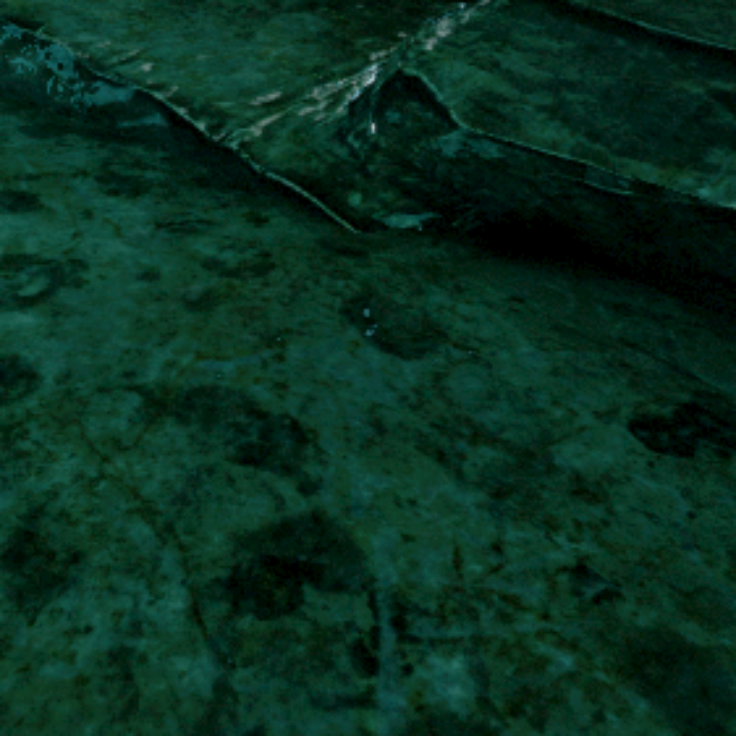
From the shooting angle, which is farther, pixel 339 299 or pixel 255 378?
pixel 339 299

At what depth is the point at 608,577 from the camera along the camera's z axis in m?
1.18

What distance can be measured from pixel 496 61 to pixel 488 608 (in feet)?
5.12

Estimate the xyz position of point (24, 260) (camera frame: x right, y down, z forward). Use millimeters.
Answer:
(-693, -222, 1666)

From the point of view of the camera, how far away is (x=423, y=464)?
1.31 m

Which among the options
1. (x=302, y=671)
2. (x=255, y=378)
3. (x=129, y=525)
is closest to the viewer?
(x=302, y=671)

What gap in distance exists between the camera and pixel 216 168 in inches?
84.4

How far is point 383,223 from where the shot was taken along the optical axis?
77.4 inches

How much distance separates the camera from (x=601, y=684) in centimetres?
105

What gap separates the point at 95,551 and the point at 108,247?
0.83m

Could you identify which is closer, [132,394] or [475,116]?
[132,394]

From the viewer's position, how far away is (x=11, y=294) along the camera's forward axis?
156 cm

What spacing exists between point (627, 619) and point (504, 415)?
40cm

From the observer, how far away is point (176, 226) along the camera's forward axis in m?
1.86

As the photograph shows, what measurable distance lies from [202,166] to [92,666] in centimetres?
147

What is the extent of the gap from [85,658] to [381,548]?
0.38m

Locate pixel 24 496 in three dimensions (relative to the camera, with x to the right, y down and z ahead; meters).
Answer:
(-0.47, 0.17, 1.17)

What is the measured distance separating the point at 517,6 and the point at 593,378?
1305 millimetres

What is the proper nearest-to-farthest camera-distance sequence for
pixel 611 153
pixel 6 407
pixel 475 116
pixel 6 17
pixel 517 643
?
pixel 517 643 → pixel 6 407 → pixel 611 153 → pixel 475 116 → pixel 6 17

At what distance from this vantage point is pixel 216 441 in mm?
1299

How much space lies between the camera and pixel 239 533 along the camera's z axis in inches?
45.7

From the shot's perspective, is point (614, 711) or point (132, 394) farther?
point (132, 394)

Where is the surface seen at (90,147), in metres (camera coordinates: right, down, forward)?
(-0.76, -0.61, 2.22)
